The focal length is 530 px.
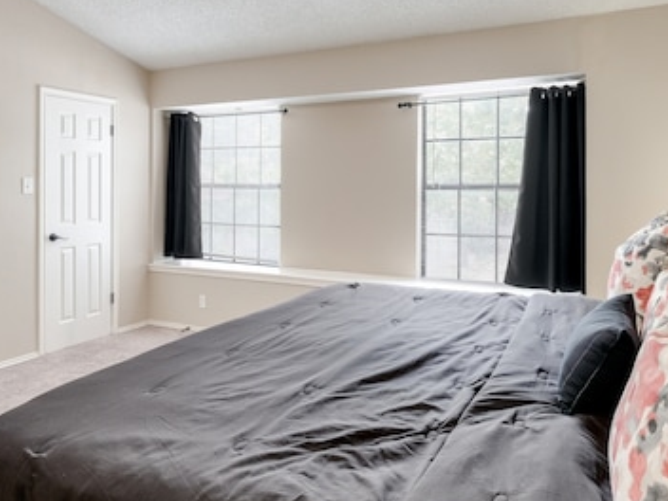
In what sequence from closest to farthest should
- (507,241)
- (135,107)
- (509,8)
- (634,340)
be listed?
(634,340) < (509,8) < (507,241) < (135,107)

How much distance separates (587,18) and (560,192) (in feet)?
3.85

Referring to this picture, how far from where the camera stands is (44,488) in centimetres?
122

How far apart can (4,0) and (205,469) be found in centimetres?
416

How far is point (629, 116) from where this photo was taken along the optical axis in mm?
3262

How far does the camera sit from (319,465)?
1.20 metres

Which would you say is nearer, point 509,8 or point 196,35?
point 509,8

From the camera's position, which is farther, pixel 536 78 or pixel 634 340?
pixel 536 78

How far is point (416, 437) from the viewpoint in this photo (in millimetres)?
1322

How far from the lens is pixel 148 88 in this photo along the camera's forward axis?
5.12 meters

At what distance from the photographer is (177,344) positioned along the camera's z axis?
6.66 ft

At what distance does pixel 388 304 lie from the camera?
2.62 meters

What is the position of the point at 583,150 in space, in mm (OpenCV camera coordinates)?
(1727, -696, 3519)

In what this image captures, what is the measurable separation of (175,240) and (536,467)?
15.7ft

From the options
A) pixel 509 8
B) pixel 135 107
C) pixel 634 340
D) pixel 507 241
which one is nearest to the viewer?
pixel 634 340

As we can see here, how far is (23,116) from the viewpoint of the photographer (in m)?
4.07

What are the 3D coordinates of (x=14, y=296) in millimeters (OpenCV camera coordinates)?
(-2445, 333, 4182)

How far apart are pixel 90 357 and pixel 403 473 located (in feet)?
12.4

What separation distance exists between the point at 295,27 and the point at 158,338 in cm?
295

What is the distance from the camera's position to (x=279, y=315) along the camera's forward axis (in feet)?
7.90

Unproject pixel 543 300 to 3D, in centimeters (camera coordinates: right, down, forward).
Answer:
(99, 23, 248)

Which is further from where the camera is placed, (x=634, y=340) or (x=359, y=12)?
(x=359, y=12)

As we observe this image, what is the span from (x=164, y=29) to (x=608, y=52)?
3.35 meters
